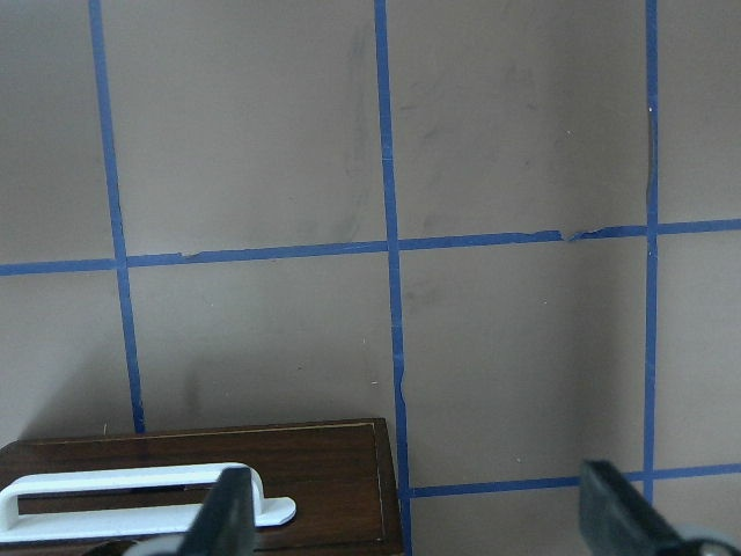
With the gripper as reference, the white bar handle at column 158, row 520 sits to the left.
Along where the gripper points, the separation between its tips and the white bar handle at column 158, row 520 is 0.17 m.
